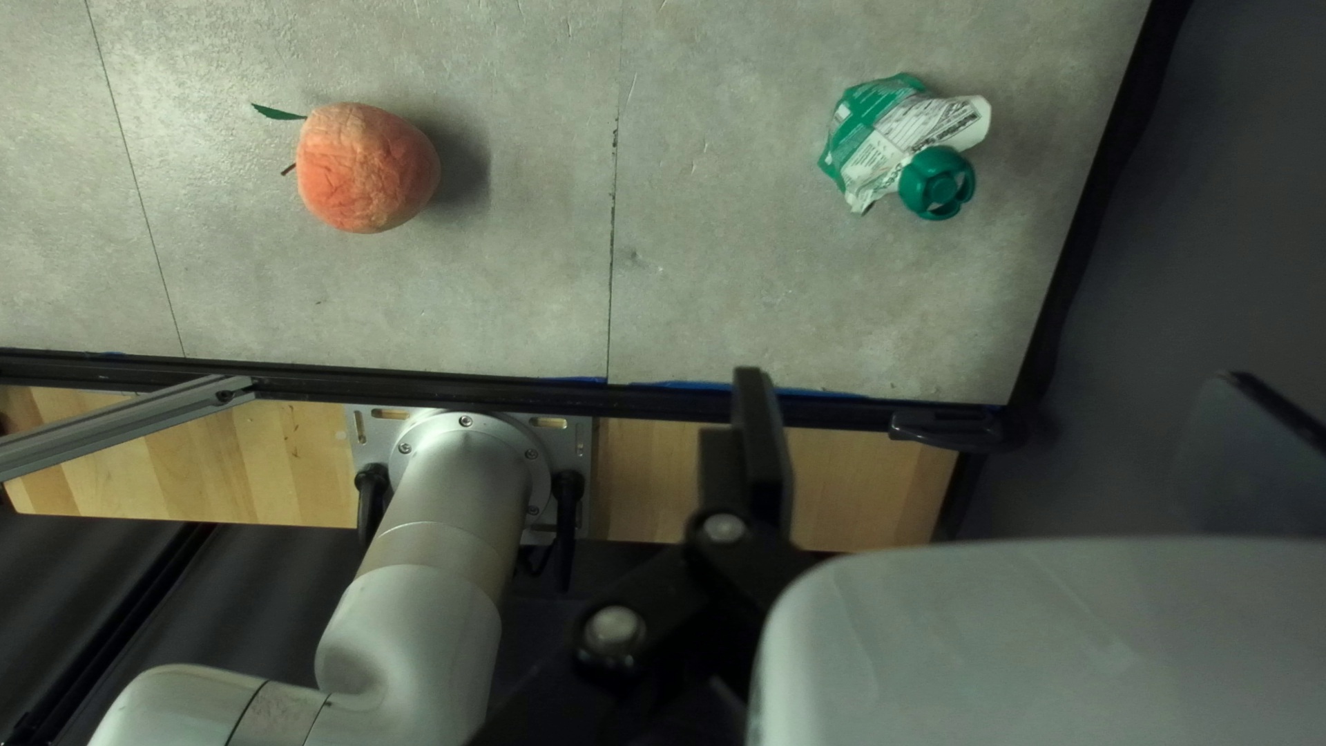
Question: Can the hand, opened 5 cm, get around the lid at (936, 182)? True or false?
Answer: True.

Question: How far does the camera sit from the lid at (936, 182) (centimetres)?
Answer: 32.2 cm.

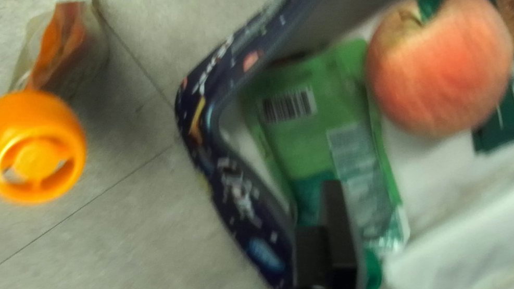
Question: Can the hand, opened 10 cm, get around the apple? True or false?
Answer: True.

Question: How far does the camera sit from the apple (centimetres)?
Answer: 26.3 cm.

